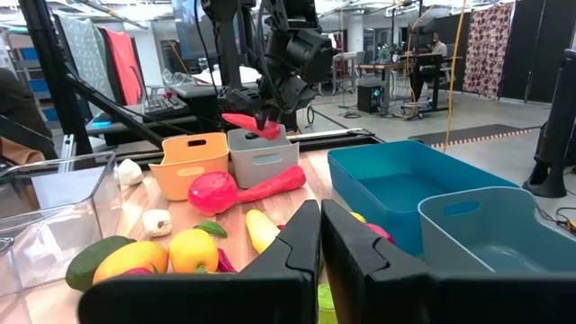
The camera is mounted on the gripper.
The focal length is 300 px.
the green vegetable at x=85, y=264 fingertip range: 0.324 m.
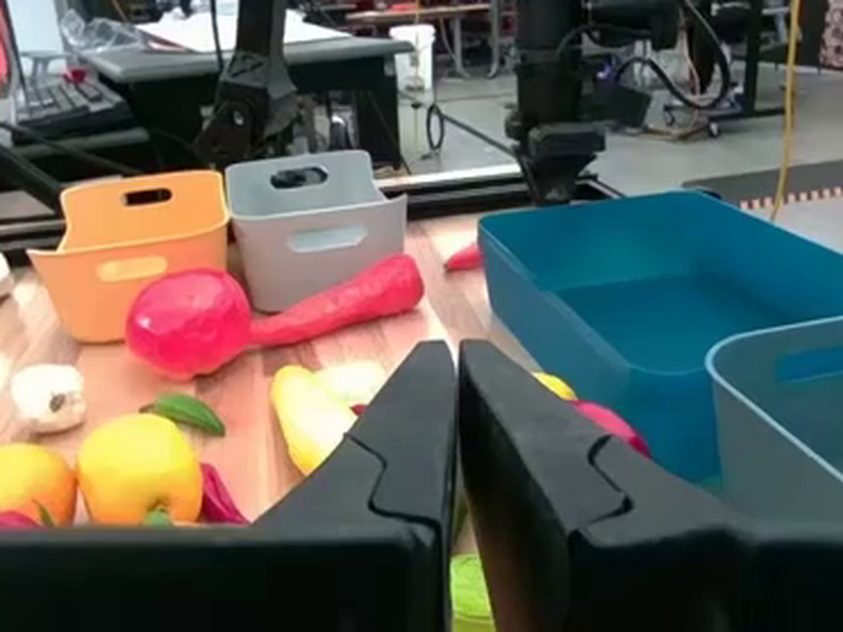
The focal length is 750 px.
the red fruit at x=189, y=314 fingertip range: 0.388 m.
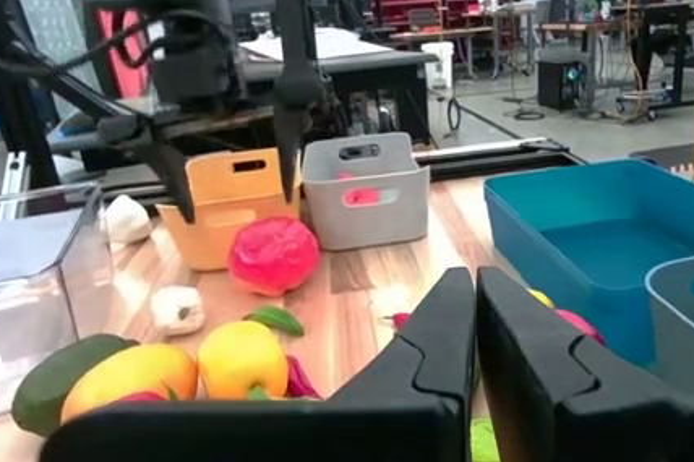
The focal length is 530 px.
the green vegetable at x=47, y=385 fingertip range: 0.321 m.
